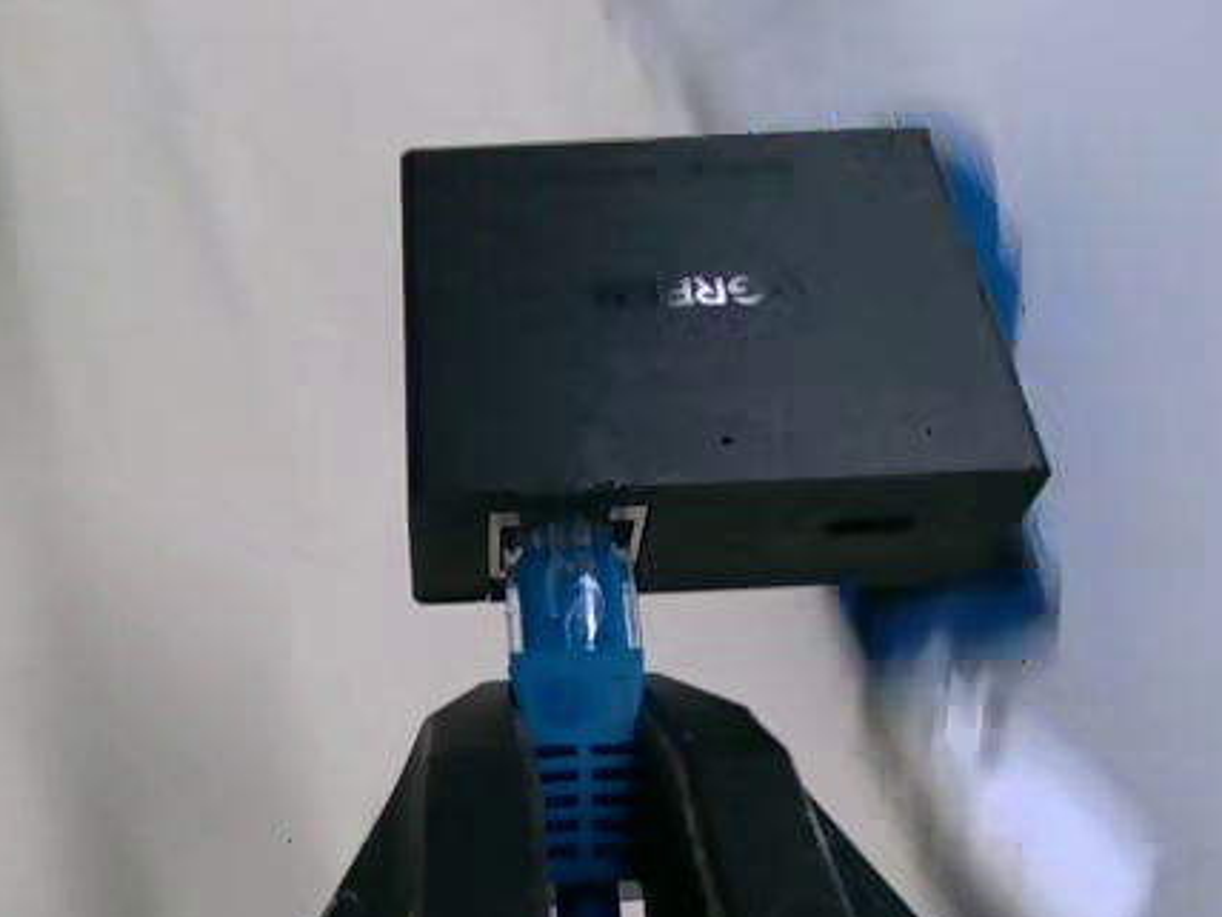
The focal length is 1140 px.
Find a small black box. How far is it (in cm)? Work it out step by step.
Location: (732, 344)
Edge pixels: (409, 376), (1005, 350)
Size in pixels = √((1005 − 409)² + (376 − 350)²) = 597 px
True size ≈ 5.4 cm
Depth = focal length × true size / size in pixels = 1140 × 5.4 / 597 = 10.3 cm
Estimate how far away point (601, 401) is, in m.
0.098
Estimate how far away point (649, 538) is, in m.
0.102
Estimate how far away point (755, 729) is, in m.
0.084
